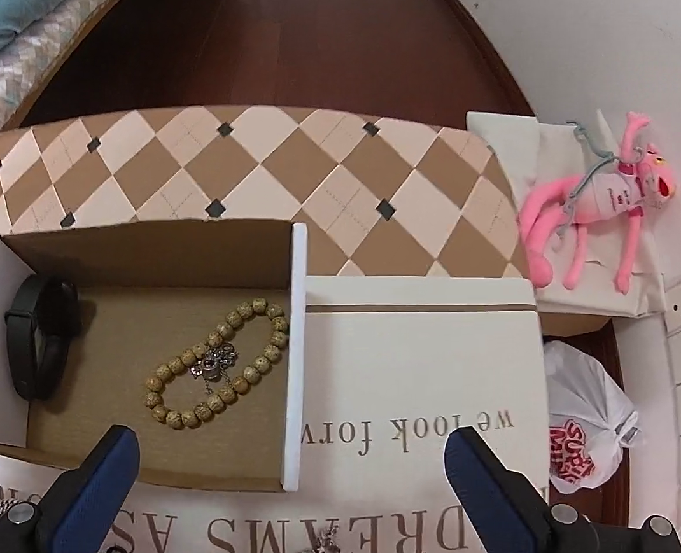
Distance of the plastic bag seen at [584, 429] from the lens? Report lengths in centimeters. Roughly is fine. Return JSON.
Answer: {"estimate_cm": 51}
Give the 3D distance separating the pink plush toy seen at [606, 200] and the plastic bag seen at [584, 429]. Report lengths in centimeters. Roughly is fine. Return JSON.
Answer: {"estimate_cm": 40}
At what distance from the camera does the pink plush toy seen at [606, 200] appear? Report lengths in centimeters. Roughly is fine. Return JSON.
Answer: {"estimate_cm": 60}
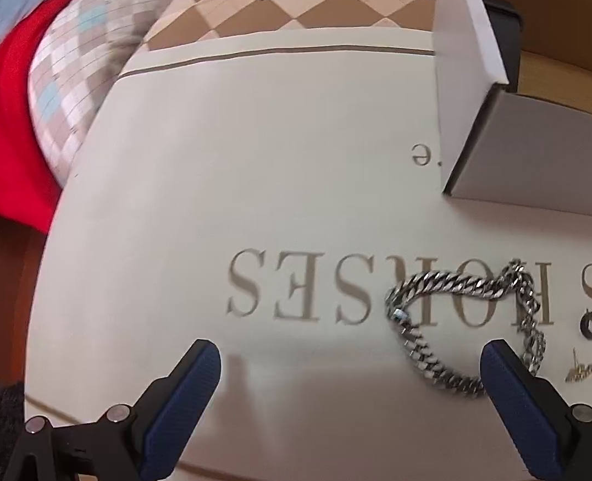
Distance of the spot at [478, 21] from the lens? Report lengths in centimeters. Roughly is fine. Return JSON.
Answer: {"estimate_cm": 8}
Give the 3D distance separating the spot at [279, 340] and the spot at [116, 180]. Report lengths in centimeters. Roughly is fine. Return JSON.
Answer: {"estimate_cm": 13}
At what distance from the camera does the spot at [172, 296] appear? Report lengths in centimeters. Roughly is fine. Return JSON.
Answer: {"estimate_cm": 15}
